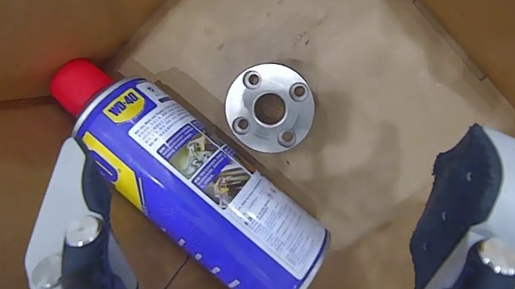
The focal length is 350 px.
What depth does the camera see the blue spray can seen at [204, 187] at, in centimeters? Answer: around 19.2 cm
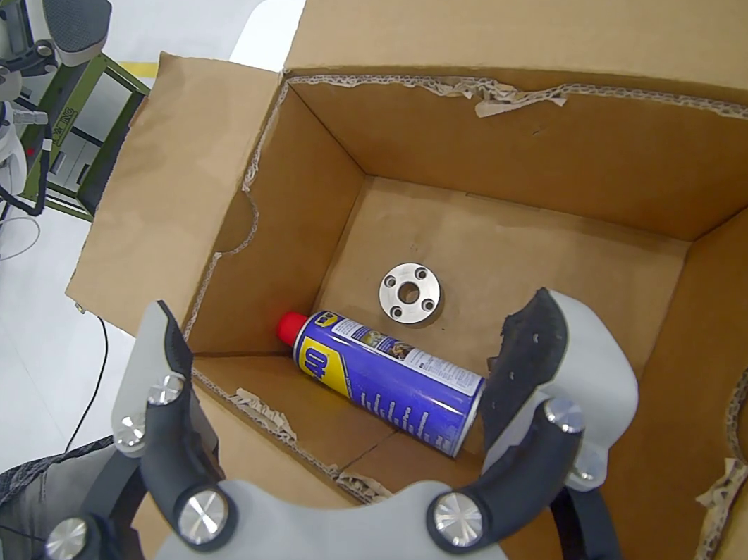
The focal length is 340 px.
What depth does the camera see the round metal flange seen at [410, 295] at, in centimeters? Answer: around 32.1 cm
